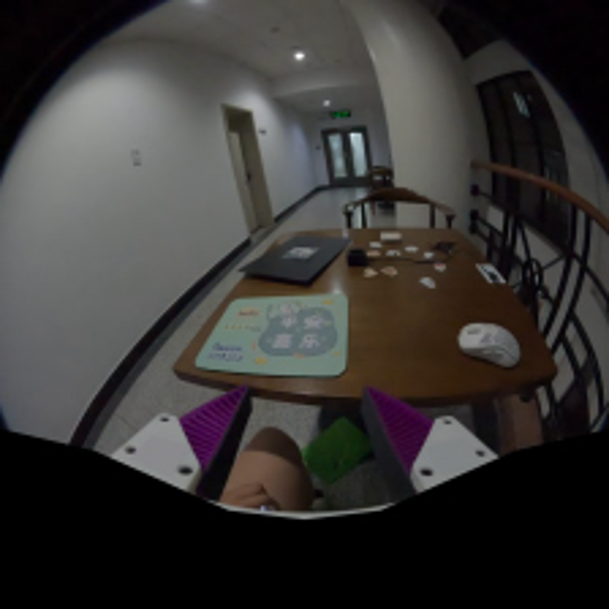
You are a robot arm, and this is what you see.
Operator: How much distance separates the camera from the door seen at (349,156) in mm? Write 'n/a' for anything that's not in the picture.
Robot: Roughly 5692 millimetres
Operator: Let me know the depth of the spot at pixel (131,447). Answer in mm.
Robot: Roughly 60 millimetres
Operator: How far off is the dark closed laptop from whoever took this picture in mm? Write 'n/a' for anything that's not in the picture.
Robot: Roughly 646 millimetres
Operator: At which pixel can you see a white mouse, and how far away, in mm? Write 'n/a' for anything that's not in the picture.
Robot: (490,341), 271 millimetres
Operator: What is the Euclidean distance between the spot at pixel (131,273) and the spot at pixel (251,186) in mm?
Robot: Roughly 2656 millimetres
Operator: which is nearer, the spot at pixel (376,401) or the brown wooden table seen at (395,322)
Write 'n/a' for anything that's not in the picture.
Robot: The spot at pixel (376,401)
